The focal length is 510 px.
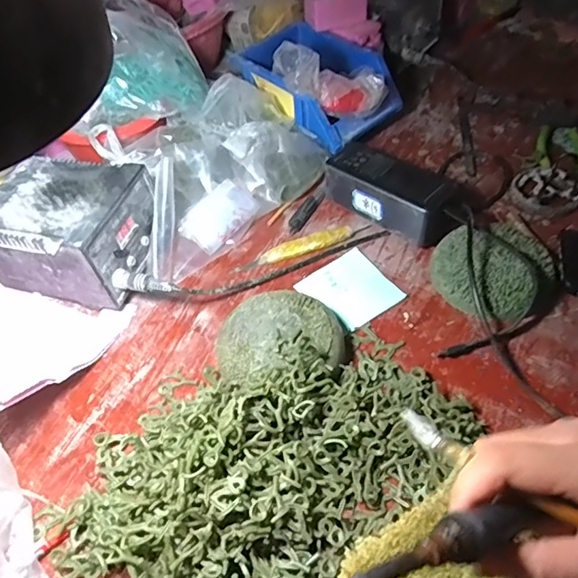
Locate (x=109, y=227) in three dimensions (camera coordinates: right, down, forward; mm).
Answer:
(-158, -54, 447)

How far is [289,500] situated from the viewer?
33.6 centimetres

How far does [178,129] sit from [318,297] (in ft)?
0.841

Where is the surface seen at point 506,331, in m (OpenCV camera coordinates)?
(0.192, 0.037, 0.448)

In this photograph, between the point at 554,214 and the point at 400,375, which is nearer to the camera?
the point at 400,375

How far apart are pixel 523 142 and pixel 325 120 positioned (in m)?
0.243

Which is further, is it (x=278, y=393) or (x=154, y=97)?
(x=154, y=97)

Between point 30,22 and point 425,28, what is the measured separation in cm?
66.1

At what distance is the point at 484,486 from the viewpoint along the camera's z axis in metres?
0.238

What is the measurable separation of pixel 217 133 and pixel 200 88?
7.3cm

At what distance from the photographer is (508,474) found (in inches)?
9.20

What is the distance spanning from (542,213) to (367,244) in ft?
0.610

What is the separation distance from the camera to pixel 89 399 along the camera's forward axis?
0.430 metres

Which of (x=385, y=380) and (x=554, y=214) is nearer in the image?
(x=385, y=380)

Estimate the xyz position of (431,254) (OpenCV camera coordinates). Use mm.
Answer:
(141, -34, 509)

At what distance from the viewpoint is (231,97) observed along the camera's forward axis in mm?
586

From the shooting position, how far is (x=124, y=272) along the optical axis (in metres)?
0.468

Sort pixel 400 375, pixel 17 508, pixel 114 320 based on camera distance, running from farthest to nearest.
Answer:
pixel 114 320, pixel 400 375, pixel 17 508

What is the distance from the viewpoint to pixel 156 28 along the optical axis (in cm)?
59.0

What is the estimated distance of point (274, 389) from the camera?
368 millimetres

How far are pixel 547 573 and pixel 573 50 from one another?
2.538 feet

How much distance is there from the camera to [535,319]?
0.454 metres

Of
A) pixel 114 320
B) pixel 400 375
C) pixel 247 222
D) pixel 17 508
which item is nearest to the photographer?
pixel 17 508
